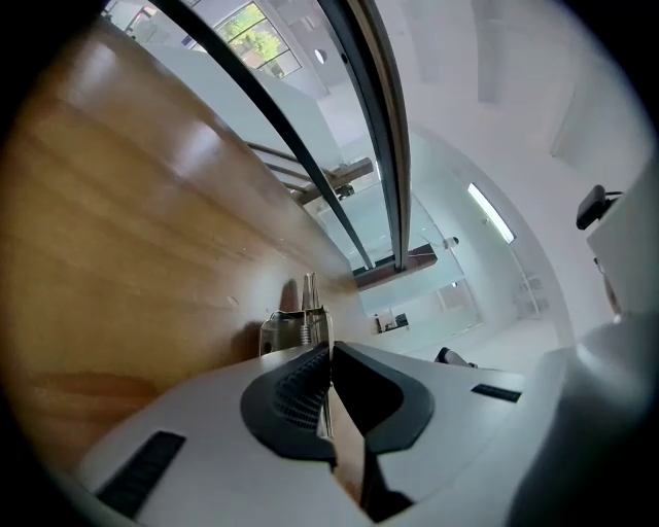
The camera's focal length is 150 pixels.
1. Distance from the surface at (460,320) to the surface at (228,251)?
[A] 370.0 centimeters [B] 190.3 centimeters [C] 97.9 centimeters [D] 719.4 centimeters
[A]
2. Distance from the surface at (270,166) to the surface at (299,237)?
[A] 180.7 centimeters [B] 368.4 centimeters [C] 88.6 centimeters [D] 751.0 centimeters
[A]
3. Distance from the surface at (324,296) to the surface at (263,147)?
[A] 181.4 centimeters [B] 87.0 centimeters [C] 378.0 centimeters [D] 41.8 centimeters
[A]
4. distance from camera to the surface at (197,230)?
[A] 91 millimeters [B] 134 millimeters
[A]
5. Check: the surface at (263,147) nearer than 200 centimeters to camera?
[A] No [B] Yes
[B]
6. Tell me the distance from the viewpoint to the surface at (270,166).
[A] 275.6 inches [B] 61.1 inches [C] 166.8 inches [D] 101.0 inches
[B]
